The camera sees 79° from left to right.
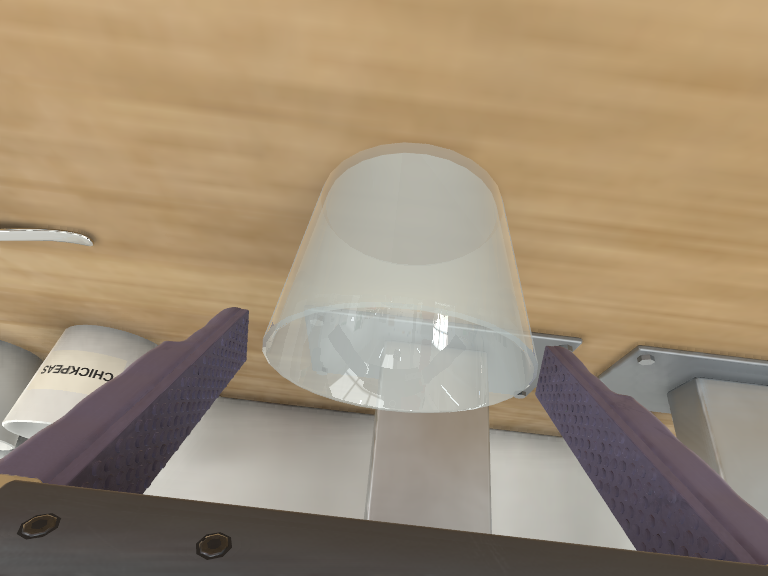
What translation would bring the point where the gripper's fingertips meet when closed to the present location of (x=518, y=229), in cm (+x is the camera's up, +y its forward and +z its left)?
(5.9, 3.6, -6.5)

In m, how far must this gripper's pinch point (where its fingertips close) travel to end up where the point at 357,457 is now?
0.348

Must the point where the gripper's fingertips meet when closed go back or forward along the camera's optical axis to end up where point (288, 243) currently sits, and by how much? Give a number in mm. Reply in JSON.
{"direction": "forward", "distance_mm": 66}

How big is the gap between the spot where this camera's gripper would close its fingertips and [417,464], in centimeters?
13.7

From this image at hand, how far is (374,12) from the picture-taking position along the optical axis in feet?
0.511

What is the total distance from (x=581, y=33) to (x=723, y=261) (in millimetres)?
163

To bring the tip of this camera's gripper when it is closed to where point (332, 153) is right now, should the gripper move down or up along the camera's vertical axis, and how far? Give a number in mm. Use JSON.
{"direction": "up", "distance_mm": 89}

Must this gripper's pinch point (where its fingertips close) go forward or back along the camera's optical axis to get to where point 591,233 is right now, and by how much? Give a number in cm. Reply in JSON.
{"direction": "forward", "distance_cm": 3.3}

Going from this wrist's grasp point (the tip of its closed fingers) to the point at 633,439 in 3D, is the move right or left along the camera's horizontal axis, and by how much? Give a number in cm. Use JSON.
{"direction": "right", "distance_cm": 6.5}

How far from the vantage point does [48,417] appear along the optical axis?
0.349m

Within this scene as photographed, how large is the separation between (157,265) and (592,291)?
0.906 ft

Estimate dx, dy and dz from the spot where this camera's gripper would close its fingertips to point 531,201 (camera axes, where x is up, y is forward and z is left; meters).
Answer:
(0.070, 0.018, -0.066)

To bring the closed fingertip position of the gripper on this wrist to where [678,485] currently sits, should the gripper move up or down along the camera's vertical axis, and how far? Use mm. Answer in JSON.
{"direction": "down", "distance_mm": 19}

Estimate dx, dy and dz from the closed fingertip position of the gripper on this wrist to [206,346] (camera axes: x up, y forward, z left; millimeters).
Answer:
(9, -48, 65)

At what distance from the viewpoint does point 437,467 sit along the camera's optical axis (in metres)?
0.310

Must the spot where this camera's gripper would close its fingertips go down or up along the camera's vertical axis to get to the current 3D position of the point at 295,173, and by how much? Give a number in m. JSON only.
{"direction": "up", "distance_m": 0.083}

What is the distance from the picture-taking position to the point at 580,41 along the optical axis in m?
0.157

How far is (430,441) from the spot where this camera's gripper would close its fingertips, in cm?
13.8

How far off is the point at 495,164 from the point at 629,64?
6.1 centimetres

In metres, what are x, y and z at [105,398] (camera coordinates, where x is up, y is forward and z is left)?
(-0.028, 0.118, 0.070)
